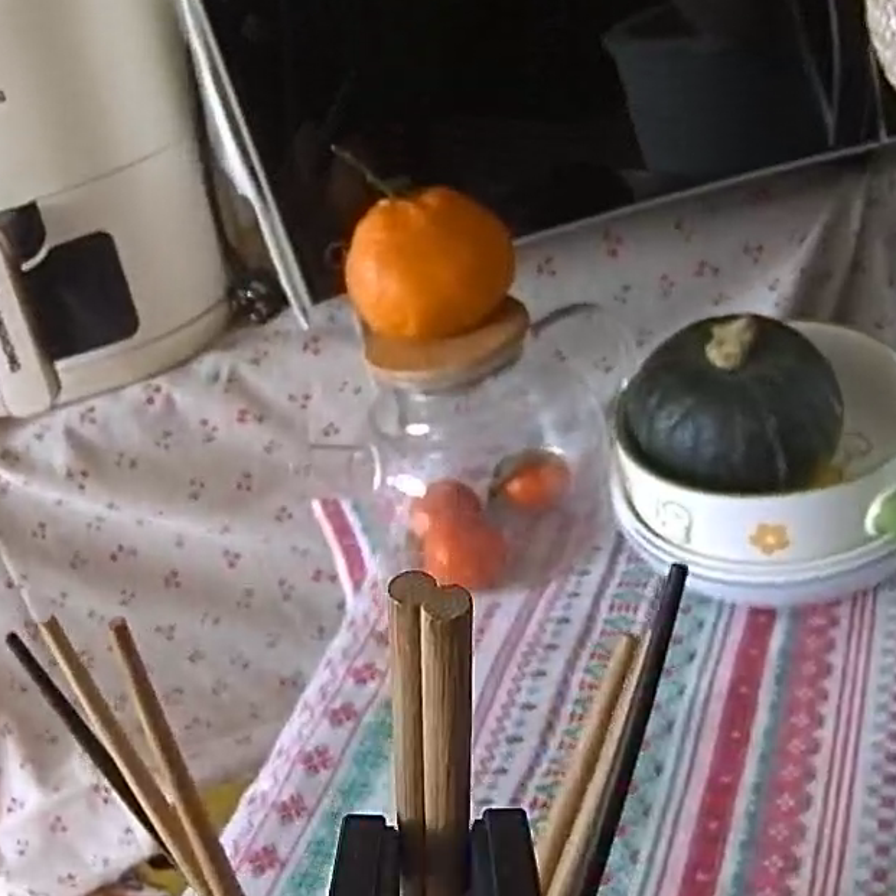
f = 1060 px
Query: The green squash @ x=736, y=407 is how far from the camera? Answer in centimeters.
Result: ~45.2 centimeters
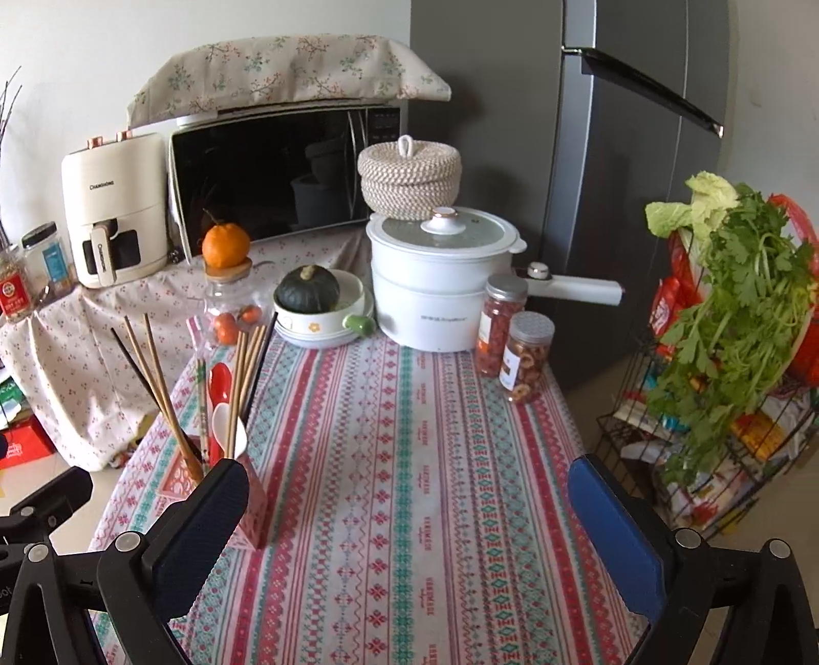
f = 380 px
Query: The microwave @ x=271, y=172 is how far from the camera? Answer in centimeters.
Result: ~61.5 centimeters
